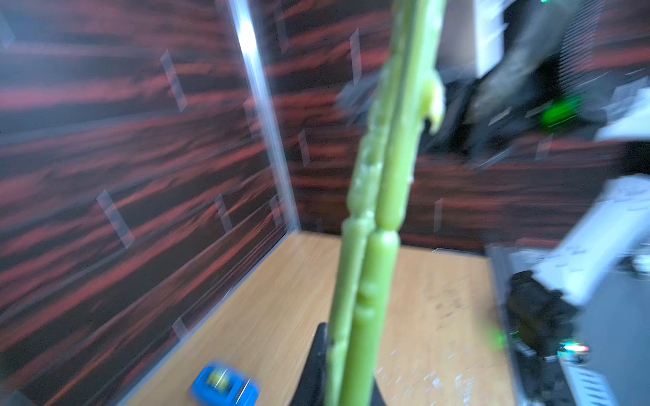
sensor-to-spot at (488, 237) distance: 666 millimetres.
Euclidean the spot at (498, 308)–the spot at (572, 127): 439 millimetres.
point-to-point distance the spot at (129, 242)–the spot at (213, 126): 325 millimetres.
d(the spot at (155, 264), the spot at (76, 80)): 350 millimetres.
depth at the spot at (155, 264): 513 millimetres.
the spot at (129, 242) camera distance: 465 millimetres.
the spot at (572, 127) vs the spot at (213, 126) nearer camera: The spot at (572, 127).
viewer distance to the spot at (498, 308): 521 millimetres.
